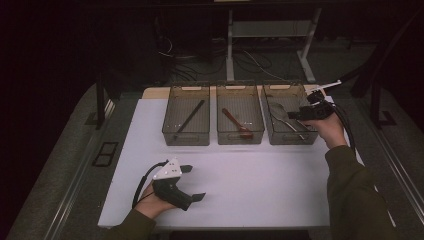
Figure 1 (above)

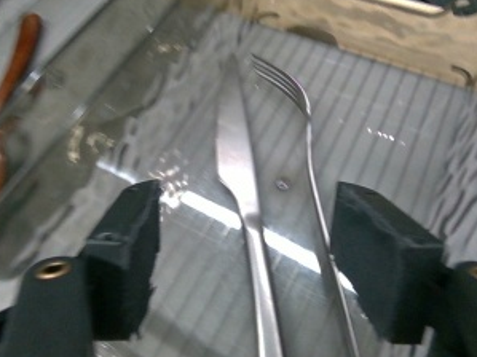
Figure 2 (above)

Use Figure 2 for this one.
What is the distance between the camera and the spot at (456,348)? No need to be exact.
about 6 cm
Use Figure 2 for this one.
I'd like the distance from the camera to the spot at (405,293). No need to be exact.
about 7 cm
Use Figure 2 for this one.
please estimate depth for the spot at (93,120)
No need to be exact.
about 14 cm
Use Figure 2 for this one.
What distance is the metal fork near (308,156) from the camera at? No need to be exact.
about 21 cm
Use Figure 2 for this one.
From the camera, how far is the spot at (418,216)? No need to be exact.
about 19 cm
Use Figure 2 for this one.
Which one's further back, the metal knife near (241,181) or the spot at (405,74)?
the spot at (405,74)
